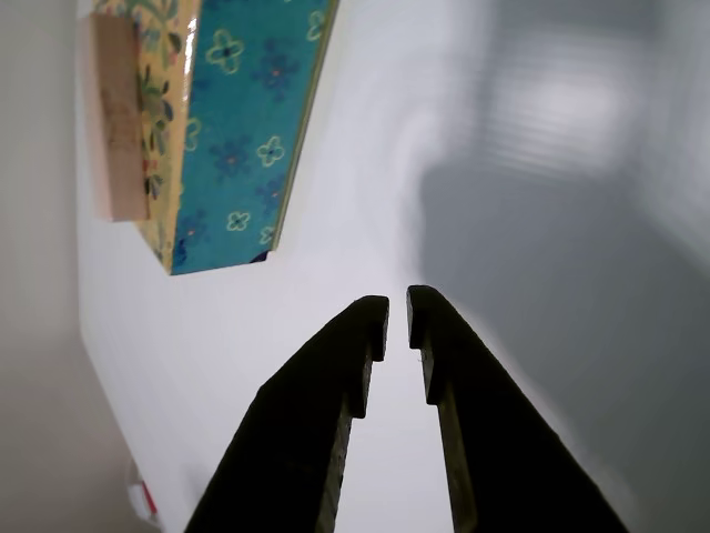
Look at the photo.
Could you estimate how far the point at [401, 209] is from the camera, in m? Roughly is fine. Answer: The point at [401, 209] sits about 0.20 m away.
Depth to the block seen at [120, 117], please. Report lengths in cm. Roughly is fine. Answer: I'd say 19 cm.
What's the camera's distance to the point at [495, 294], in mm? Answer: Roughly 172 mm from the viewpoint.
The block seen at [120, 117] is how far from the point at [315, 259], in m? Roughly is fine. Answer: Approximately 0.10 m.
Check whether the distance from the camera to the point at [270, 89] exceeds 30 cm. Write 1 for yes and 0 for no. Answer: 0
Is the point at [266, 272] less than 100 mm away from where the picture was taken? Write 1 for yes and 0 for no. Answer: 0
